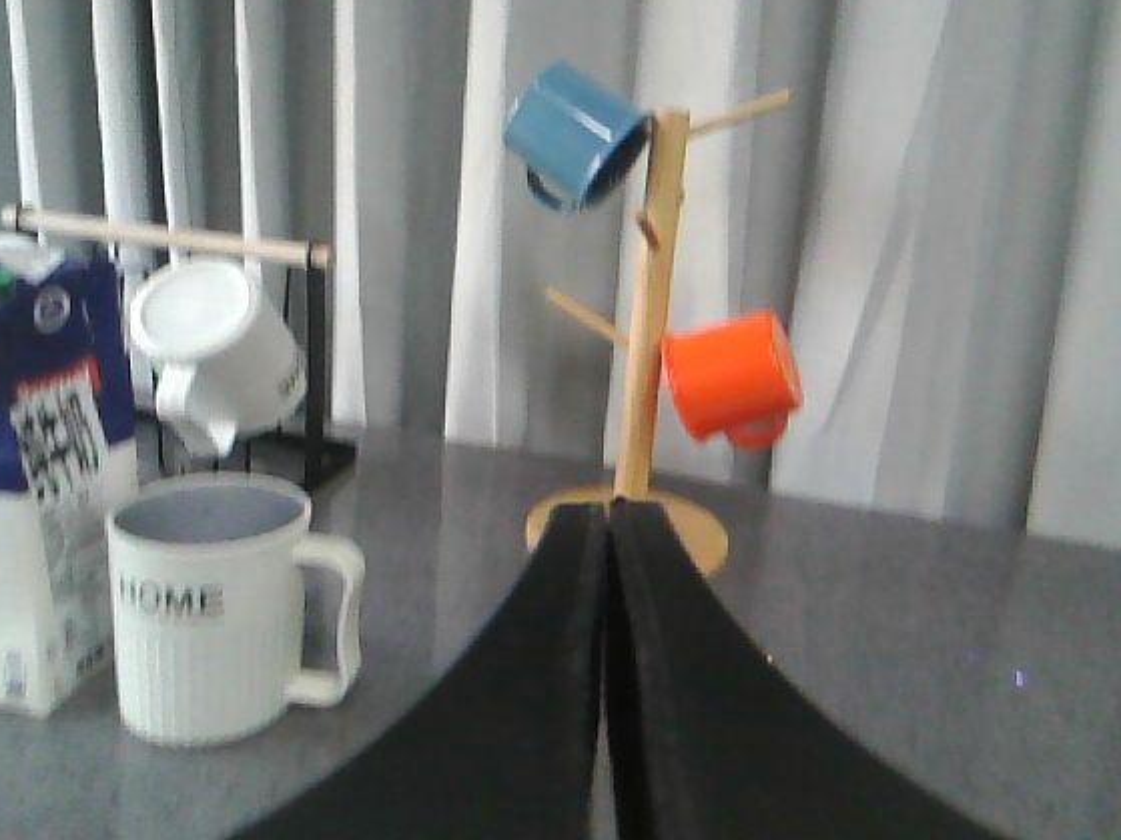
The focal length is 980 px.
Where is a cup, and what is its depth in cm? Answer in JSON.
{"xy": [211, 550], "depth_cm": 40.5}
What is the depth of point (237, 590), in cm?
41.4
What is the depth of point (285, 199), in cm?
82.3
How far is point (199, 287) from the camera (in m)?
0.604
